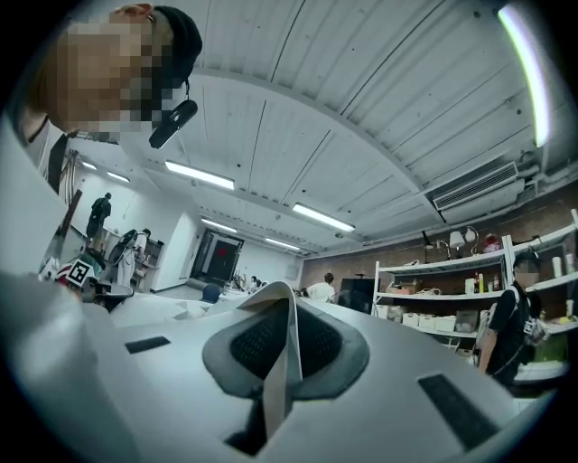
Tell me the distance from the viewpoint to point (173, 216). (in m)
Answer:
It's 2.933m away.
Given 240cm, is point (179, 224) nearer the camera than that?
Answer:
no
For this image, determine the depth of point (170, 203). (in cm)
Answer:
Point (170, 203) sits about 280.6cm away.
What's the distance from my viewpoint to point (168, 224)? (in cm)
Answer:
Close to 270.2cm.
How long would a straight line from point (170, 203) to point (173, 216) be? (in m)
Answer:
Estimated: 0.370m.
